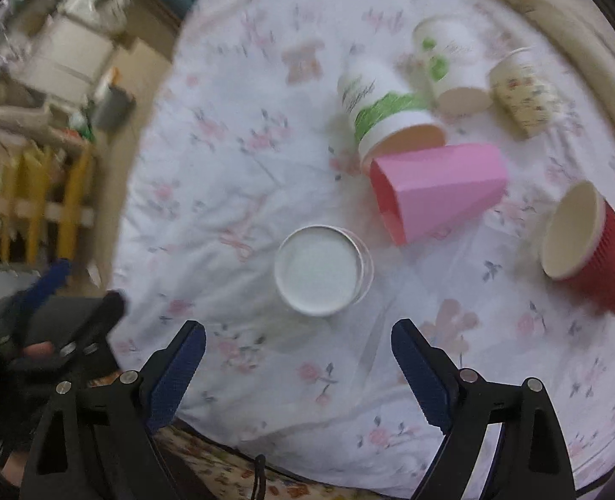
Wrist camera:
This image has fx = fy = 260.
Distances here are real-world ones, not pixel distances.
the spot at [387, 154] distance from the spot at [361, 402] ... 20 cm
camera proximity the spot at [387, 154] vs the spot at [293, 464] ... the spot at [387, 154]
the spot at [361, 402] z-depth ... 19 cm
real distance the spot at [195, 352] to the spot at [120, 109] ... 159 cm
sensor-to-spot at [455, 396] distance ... 6 cm
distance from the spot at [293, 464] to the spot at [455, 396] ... 24 cm
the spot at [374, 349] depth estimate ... 20 cm
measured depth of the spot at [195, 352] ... 10 cm
